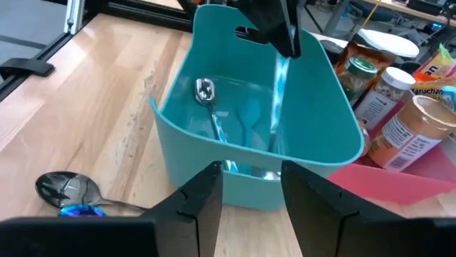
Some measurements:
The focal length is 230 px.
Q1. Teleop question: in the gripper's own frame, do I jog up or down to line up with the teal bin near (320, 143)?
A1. Move the gripper down.

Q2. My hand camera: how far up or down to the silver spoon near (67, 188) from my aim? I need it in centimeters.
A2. Should be 7.1 centimeters down.

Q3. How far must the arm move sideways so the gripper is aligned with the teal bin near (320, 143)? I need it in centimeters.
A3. For the teal bin: 9.3 centimeters right.

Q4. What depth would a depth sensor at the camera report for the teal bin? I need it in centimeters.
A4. I'd estimate 26.0 centimeters.

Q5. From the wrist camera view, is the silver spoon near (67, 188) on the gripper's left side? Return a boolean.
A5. true

